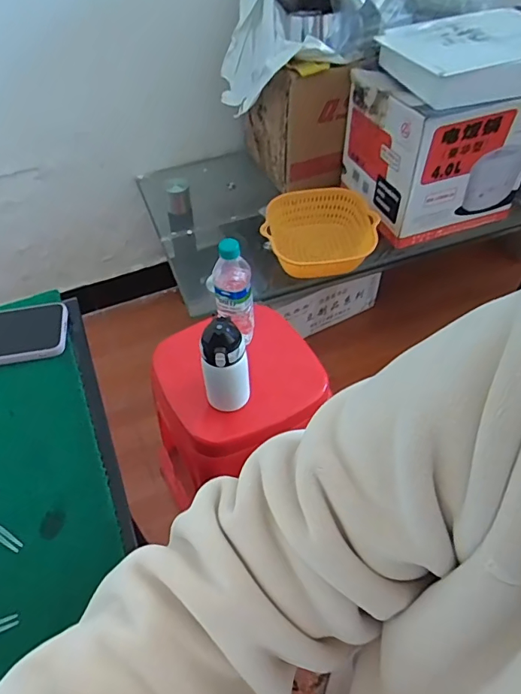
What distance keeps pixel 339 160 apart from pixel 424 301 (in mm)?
521

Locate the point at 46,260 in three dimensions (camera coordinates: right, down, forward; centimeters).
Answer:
(-66.0, -26.6, 142.8)

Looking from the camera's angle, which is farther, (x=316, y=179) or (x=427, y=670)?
(x=316, y=179)

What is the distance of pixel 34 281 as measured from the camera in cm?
144.2

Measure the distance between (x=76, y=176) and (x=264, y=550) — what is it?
1.304 meters

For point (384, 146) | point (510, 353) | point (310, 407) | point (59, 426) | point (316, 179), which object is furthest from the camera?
point (316, 179)

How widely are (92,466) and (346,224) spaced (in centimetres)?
86.3

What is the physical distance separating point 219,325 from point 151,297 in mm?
997

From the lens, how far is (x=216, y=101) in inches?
48.97

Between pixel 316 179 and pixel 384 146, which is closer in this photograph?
pixel 384 146

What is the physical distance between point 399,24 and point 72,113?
2.641ft

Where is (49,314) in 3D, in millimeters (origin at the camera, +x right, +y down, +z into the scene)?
(-240, -37, 523)

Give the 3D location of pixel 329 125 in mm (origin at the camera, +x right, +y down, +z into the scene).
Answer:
(157, -513, 1143)

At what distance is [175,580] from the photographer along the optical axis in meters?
0.267

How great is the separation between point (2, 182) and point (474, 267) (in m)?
1.360

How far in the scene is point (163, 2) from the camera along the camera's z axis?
109.9 centimetres

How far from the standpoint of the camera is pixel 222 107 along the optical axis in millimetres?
1246

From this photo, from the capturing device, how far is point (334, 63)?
1.045 metres

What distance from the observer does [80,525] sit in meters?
0.375

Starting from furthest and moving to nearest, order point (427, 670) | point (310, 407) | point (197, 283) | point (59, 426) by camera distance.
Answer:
point (197, 283) → point (310, 407) → point (59, 426) → point (427, 670)

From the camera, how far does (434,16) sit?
1069 mm

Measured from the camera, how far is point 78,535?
0.370 metres

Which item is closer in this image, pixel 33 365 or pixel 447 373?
pixel 447 373
